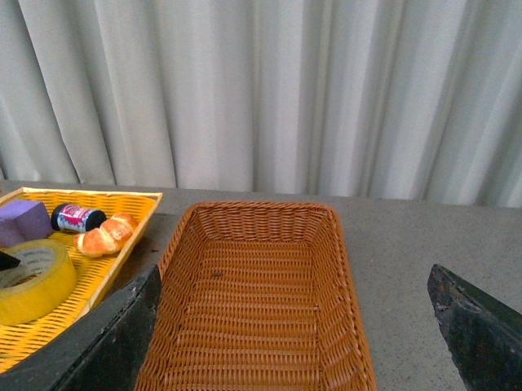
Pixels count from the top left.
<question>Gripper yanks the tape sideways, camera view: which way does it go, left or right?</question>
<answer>Right.</answer>
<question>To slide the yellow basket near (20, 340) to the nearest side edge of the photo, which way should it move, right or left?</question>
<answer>Left.</answer>
